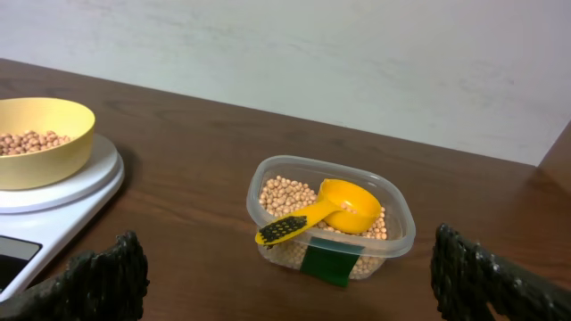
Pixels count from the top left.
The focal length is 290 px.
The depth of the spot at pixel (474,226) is 420 millimeters.
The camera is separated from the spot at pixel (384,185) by 323 millimeters.
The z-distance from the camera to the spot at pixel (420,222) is 403 millimeters.
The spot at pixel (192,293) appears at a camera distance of 249 millimeters.
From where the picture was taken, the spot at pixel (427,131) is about 634 millimeters away.
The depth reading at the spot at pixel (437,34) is 534 millimeters.
